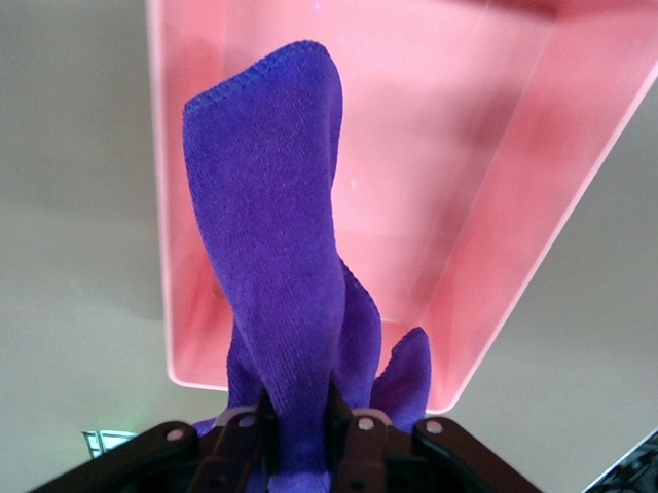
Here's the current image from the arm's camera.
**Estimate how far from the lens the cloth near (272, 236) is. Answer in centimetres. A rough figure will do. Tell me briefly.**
Looks like 13 cm.

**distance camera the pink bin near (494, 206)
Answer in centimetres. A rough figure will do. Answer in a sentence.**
The camera is 31 cm from the pink bin near (494, 206).

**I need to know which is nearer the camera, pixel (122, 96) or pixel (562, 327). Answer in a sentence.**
Pixel (122, 96) is nearer.

